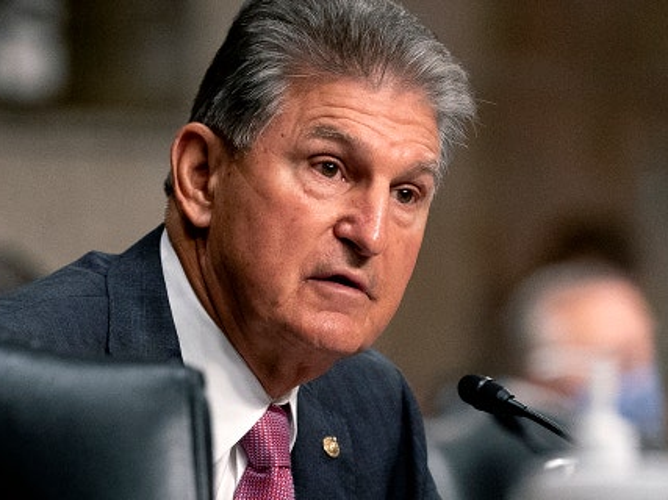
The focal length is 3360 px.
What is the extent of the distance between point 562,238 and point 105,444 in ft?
38.6

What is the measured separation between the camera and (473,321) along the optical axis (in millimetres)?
14208

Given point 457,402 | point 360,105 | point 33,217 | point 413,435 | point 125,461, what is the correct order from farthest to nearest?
1. point 33,217
2. point 457,402
3. point 413,435
4. point 360,105
5. point 125,461

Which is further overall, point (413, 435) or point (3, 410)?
point (413, 435)

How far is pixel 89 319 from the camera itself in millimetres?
4033

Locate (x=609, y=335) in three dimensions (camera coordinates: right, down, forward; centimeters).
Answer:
(70, 22, 849)

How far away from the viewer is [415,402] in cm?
493

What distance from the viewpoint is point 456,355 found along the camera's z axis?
14.1 meters

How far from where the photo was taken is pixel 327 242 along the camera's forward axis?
4016 millimetres

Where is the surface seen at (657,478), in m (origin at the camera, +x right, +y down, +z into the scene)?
(0.35, 0.25, 3.60)

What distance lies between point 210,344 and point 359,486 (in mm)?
453

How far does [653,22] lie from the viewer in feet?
45.1

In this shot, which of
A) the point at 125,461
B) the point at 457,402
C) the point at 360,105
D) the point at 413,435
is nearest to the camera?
the point at 125,461

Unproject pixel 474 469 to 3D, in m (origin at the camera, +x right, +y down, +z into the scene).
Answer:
(0.25, 0.39, 5.92)

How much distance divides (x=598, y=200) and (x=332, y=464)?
966 cm

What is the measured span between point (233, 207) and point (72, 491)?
1757 mm

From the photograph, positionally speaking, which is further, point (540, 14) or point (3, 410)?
point (540, 14)

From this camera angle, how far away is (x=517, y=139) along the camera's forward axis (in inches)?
556

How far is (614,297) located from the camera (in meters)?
8.69

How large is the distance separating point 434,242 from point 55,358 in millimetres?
11812

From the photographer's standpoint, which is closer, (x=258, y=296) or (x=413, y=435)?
(x=258, y=296)

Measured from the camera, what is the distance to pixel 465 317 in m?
14.2

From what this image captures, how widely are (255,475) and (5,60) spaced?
26.5 feet
